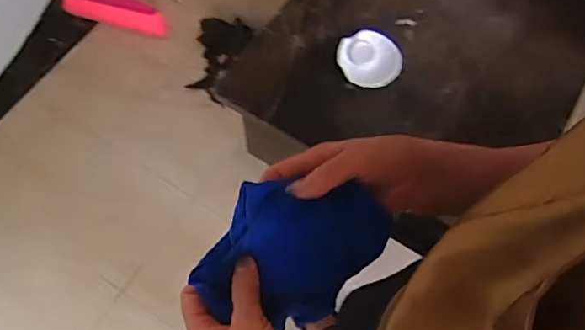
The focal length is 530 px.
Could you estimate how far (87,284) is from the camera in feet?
3.89

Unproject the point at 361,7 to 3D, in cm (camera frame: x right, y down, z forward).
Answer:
(10.2, -23.3, 78.2)

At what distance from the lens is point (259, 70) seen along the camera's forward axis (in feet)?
2.52

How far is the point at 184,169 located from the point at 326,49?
0.66 meters

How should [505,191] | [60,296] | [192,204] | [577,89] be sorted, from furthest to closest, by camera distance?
1. [192,204]
2. [60,296]
3. [577,89]
4. [505,191]

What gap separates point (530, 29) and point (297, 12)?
1.108ft

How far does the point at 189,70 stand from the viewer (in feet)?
4.57

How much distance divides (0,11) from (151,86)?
375mm

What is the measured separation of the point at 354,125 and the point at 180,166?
2.302 ft

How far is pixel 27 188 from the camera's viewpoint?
4.246 feet

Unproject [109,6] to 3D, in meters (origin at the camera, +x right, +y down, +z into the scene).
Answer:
(-0.470, -0.408, 1.382)

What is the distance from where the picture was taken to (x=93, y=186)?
1306 millimetres

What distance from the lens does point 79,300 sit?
3.831ft

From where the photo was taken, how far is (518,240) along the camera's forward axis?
0.860ft

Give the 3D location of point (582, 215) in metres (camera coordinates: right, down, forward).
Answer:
(0.133, 0.023, 0.240)

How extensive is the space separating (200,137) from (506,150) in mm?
995

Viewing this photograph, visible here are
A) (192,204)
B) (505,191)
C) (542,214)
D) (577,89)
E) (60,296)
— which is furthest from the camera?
(192,204)

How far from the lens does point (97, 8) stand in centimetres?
138.7

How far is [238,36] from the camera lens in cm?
141.4

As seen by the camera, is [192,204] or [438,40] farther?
[192,204]

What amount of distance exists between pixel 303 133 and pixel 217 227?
1.886 feet

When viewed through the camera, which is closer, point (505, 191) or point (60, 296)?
point (505, 191)

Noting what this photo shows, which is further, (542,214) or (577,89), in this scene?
(577,89)
